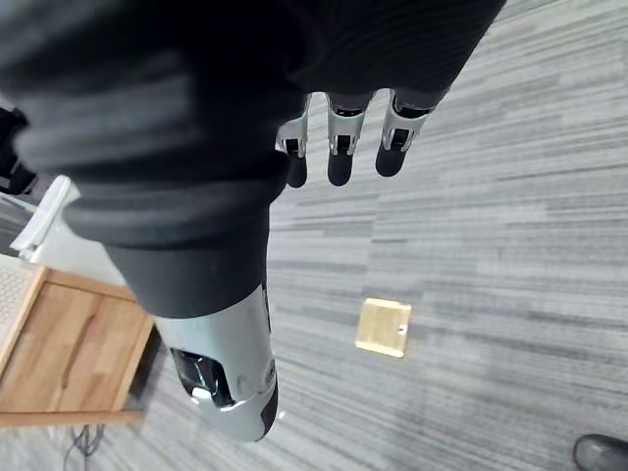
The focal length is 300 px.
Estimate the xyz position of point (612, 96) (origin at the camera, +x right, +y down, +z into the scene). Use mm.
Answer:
(612, -293, 571)

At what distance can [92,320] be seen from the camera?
0.91 meters

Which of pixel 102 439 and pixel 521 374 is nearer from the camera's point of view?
pixel 521 374

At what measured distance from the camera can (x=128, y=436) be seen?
1.04 meters

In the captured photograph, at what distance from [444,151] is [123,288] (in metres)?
1.05

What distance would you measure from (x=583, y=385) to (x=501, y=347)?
0.12 m

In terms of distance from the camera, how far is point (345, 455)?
1.992 ft

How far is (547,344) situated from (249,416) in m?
0.61

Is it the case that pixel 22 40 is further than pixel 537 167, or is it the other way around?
pixel 537 167

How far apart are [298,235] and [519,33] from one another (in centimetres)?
79.5

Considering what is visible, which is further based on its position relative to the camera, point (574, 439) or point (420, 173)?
point (420, 173)

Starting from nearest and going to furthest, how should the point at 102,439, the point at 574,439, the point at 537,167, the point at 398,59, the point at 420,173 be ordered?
the point at 398,59
the point at 574,439
the point at 537,167
the point at 420,173
the point at 102,439

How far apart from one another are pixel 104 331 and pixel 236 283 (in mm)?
1109

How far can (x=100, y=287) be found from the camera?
0.93 metres

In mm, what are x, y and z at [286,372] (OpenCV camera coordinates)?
(-50, 333, 772)

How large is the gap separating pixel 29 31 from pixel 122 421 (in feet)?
4.23

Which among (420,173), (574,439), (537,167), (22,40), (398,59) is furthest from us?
(420,173)

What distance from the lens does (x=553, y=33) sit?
0.70 m

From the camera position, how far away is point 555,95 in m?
0.64

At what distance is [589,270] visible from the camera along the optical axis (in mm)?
501

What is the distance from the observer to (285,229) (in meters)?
1.00

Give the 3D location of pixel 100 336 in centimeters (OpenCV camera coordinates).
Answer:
(-64.6, 28.9, 93.5)

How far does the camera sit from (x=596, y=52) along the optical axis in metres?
0.62
